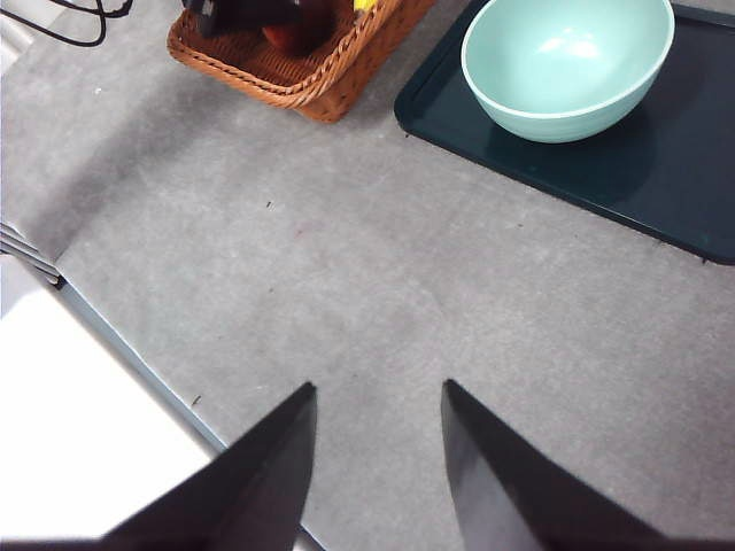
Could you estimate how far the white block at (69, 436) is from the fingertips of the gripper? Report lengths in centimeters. 35.5 centimeters
